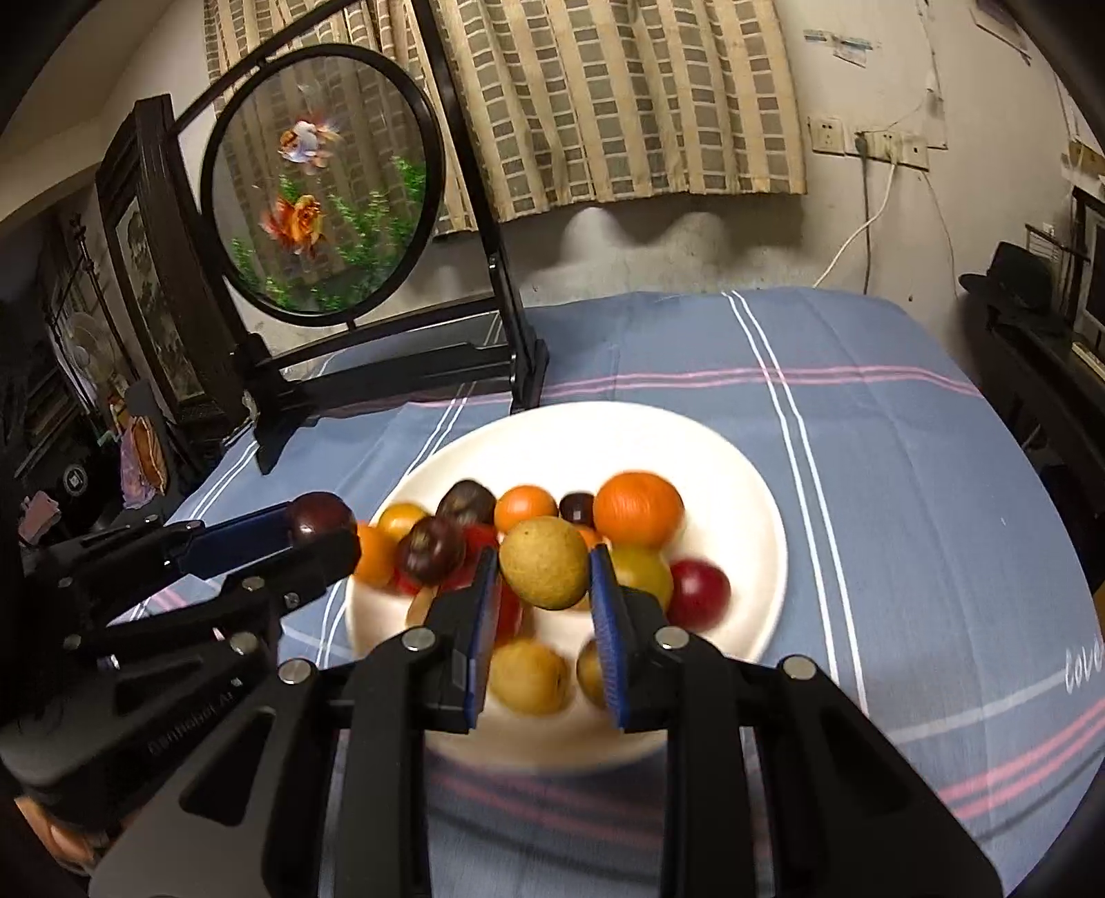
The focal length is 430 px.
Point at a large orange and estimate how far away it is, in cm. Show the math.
Location: (639, 510)
Endpoints: (594, 504), (683, 514)
Span in pixels = sqrt((683 - 594)**2 + (514 - 504)**2) = 90 px
True span ~ 4.3 cm
Distance from the camera = focal length * true span / span in pixels = 430 * 4.3 / 90 = 20.5 cm
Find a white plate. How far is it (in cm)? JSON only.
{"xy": [570, 447], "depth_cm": 31.3}
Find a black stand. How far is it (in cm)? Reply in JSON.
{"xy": [285, 403], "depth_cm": 47.1}
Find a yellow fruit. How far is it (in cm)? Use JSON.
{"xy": [531, 681], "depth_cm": 16.4}
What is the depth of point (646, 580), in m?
0.165
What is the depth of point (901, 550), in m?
0.177
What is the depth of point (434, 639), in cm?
7.6
